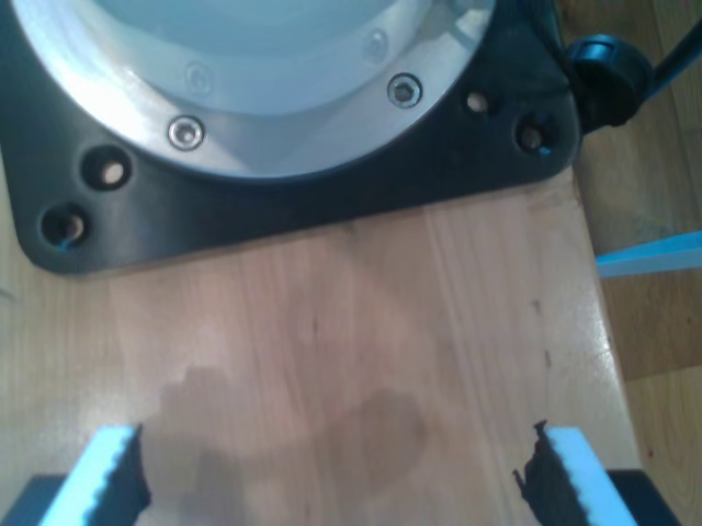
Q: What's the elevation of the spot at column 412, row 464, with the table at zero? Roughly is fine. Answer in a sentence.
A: The spot at column 412, row 464 is 0 in above the table.
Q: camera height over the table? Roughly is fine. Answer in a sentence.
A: The lens's height over the table is 7 in.
